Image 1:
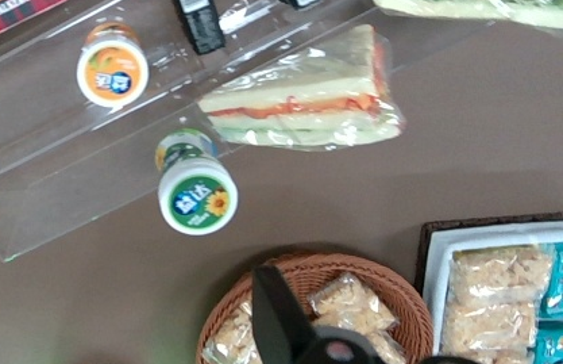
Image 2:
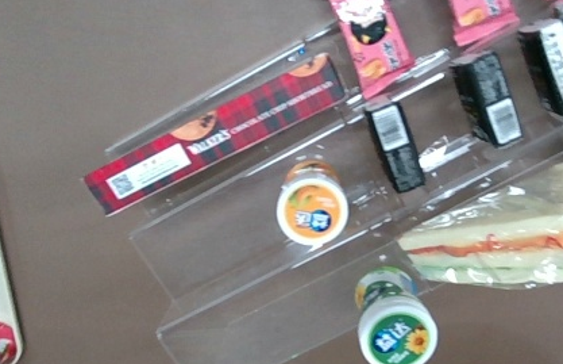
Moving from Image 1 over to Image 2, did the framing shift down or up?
Up
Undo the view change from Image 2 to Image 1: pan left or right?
Left
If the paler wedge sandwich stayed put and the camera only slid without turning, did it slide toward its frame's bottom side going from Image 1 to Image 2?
No
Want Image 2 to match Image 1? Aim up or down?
Down
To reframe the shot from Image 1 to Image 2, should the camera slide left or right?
Left
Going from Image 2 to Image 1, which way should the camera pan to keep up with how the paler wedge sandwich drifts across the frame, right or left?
Left
